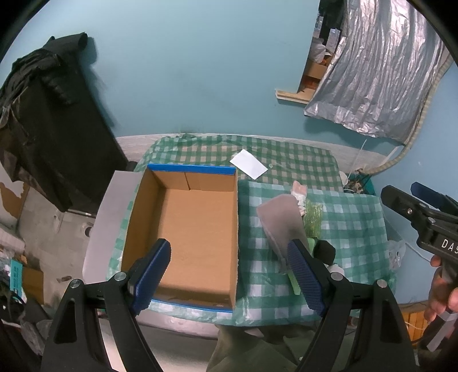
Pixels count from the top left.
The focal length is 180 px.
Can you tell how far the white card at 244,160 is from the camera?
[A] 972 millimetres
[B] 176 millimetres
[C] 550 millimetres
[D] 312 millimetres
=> [A]
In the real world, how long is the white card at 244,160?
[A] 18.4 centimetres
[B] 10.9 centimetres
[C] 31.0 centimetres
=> [A]
